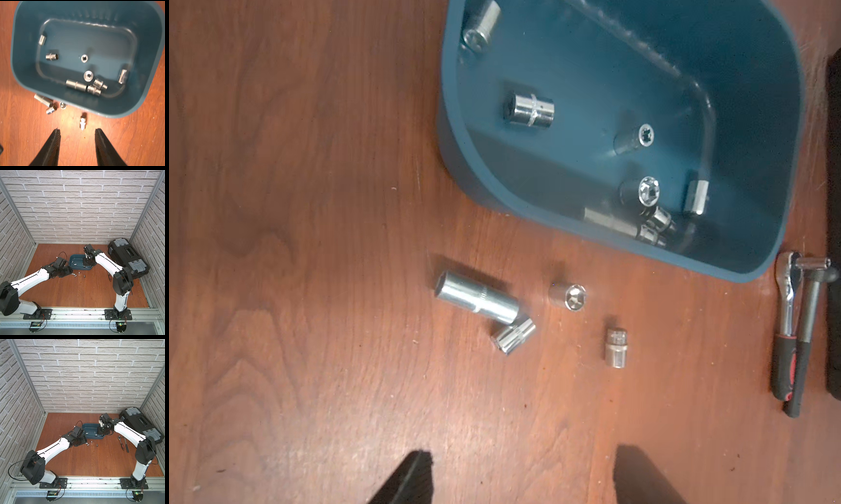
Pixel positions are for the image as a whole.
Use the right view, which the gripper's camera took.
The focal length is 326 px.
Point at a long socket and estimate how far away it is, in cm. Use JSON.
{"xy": [476, 298], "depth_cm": 18.5}
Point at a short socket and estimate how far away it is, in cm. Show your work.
Position in the image: (614, 349)
Edge pixels: (616, 328), (616, 367)
Size in pixels = 367 - 328 = 39 px
Physical size: about 2.8 cm
Depth = focal length * physical size / size in pixels = 326 * 2.8 / 39 = 23.4 cm
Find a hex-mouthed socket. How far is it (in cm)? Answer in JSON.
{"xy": [569, 295], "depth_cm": 21.5}
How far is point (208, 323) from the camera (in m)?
0.147
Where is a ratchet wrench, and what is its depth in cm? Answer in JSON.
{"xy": [789, 327], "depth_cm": 35.2}
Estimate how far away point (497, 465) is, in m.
0.216
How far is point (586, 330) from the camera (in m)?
0.242
